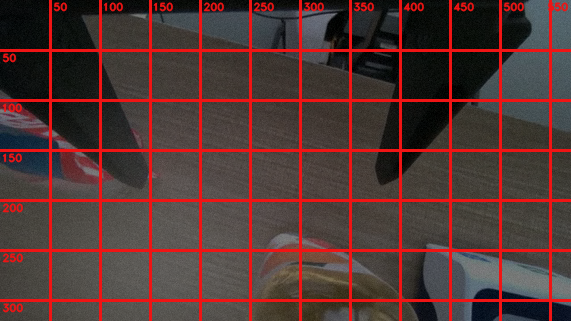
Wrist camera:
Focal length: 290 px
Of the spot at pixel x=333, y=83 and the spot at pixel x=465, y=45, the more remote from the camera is the spot at pixel x=333, y=83.
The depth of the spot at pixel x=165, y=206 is 212 mm.
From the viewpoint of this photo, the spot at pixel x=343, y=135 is 219 mm away.
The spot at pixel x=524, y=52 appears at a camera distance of 1029 mm.
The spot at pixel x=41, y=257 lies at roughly 207 mm from the camera.
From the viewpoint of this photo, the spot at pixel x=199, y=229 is 210 mm away.
